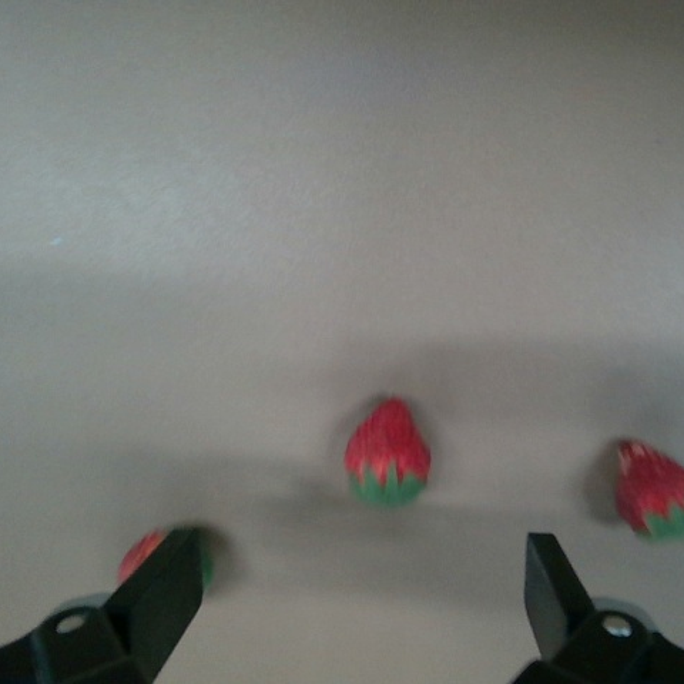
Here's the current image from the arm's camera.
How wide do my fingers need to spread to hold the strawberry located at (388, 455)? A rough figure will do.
3 cm

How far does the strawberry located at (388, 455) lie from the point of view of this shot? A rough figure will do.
19 cm

